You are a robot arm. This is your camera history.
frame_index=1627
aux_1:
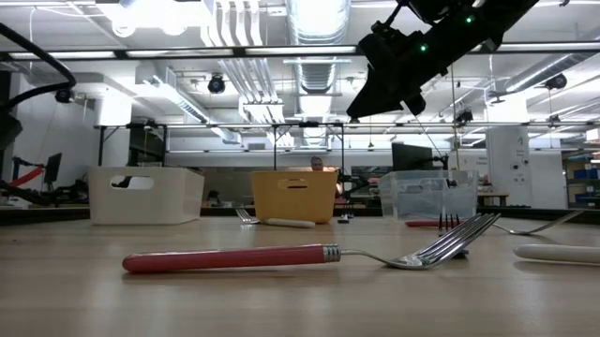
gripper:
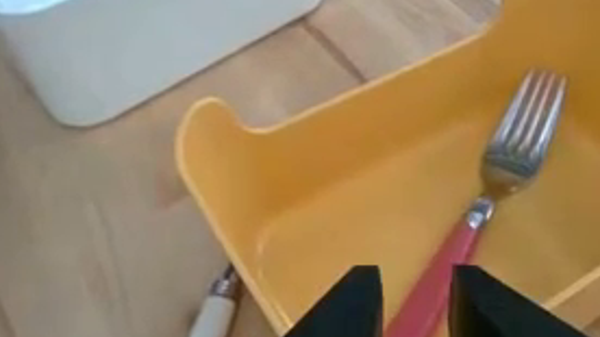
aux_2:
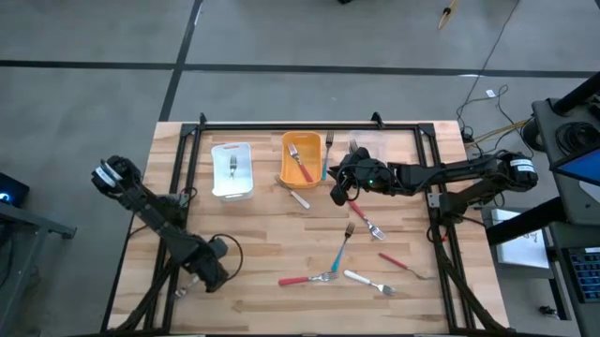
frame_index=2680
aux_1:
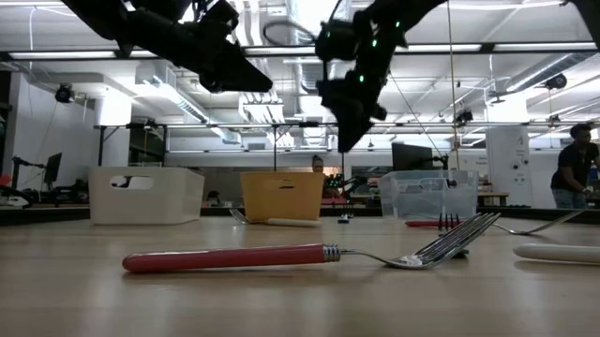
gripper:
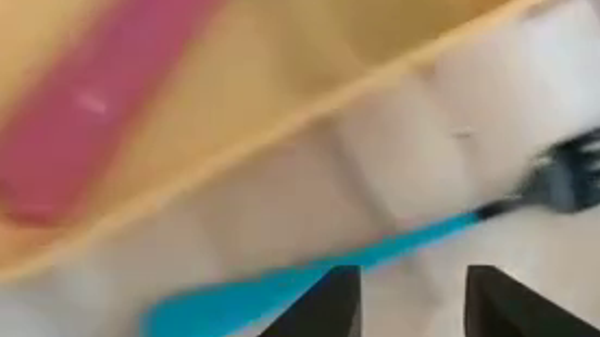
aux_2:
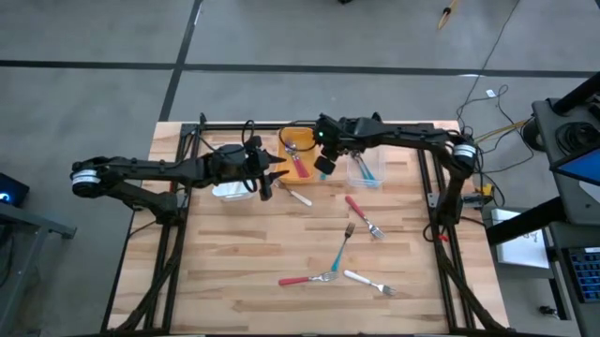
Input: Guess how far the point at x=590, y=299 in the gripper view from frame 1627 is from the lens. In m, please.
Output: 0.224
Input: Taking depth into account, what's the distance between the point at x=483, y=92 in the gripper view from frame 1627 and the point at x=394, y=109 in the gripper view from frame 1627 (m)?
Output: 0.053
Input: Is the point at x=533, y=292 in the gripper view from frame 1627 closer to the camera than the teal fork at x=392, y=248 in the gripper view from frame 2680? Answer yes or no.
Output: No
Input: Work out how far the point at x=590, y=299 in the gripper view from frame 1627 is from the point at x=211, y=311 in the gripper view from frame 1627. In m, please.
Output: 0.150
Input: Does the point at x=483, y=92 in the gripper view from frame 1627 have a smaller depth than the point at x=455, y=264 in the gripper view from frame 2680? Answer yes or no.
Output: No
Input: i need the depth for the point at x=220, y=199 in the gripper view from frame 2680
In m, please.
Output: 0.225
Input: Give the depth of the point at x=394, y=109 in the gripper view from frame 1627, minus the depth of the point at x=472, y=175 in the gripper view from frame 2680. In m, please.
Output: 0.086
